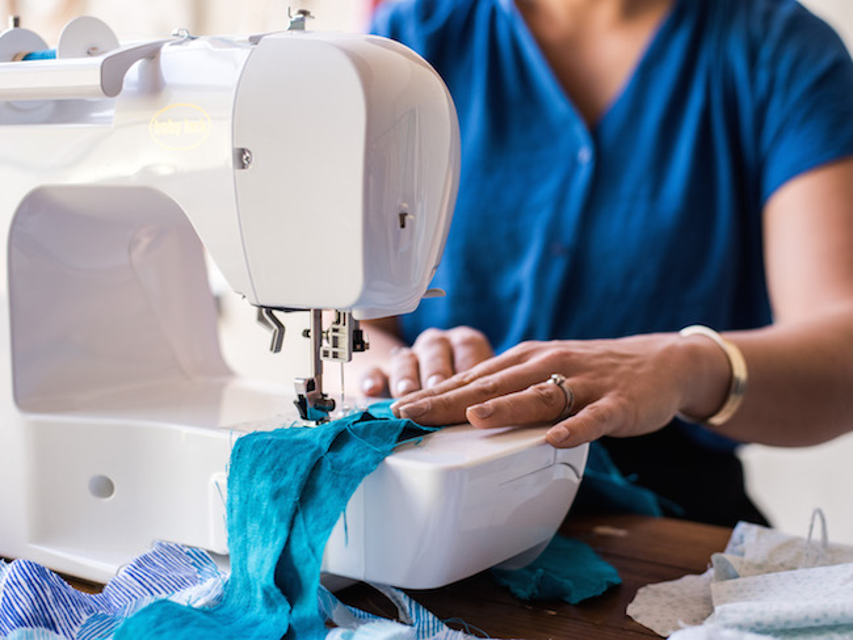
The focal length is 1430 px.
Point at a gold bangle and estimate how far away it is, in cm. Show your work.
Pixel: (735, 374)
Endpoints: (713, 329), (730, 419)
Apparent size = sqrt((730 - 713)**2 + (419 - 329)**2) = 92 px
Real size ~ 6.3 cm
Distance = focal length * real size / apparent size = 1430 * 6.3 / 92 = 97.9 cm
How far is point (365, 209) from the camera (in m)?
0.78
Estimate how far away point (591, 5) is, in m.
1.31
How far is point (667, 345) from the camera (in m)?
0.94
